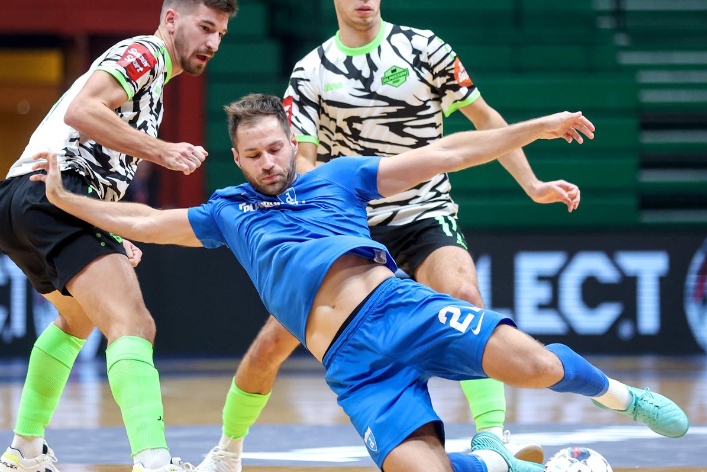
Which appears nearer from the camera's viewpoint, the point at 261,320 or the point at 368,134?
the point at 368,134

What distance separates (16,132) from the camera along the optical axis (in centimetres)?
4231

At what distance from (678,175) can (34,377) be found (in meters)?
20.8

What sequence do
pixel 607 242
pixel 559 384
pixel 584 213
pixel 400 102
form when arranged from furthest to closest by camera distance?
pixel 584 213
pixel 607 242
pixel 400 102
pixel 559 384

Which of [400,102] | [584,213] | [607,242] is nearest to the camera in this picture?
[400,102]

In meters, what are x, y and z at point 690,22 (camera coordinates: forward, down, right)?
(32.61, -2.65, 4.20)

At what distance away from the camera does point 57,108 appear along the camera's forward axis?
1018 centimetres

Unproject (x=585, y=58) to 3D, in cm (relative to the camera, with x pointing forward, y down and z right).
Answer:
(3100, -210, 275)

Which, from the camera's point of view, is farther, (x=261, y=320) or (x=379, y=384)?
(x=261, y=320)

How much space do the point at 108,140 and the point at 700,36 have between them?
77.5 feet

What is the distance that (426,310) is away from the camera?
878 cm

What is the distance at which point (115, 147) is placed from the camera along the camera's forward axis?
9.33 meters

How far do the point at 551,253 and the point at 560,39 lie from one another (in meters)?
7.06

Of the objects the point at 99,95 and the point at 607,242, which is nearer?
the point at 99,95

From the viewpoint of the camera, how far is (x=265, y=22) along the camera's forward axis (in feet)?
102

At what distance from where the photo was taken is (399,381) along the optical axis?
29.0 ft

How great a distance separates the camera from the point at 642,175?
100 ft

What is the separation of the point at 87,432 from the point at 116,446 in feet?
4.14

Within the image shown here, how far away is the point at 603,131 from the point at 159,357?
22.4 ft

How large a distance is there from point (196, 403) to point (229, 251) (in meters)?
7.63

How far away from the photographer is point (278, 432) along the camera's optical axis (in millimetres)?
14552

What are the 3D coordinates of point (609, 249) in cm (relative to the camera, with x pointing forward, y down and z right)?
(2481, 13, 242)

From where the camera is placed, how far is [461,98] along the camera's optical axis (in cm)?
1144
